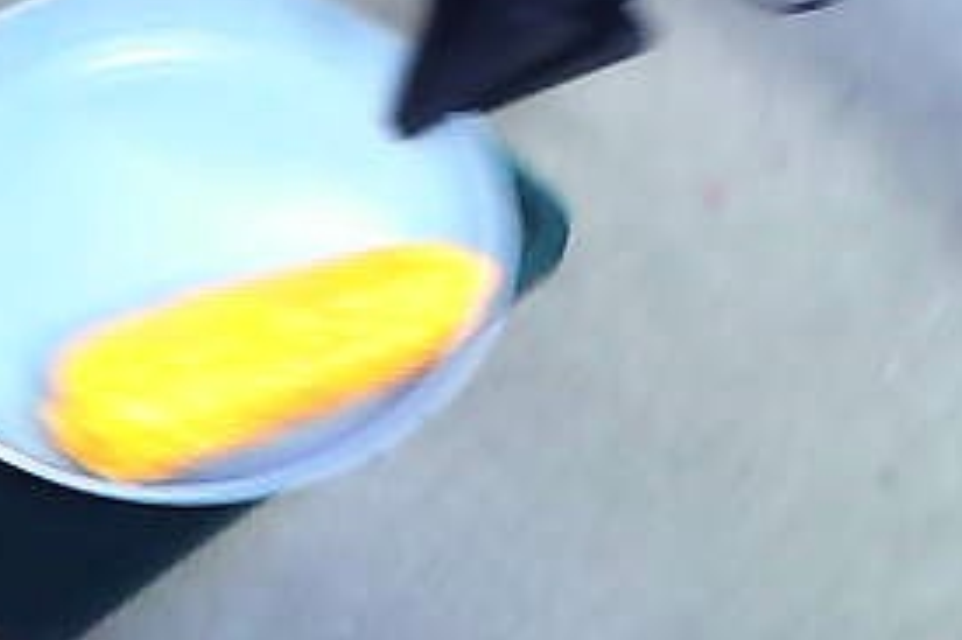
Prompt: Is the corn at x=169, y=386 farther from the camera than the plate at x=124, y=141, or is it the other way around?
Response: plate

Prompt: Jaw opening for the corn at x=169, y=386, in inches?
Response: 2.0

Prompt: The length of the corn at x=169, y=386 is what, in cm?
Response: 16.2

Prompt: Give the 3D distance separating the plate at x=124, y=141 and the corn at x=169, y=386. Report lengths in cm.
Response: 14.3

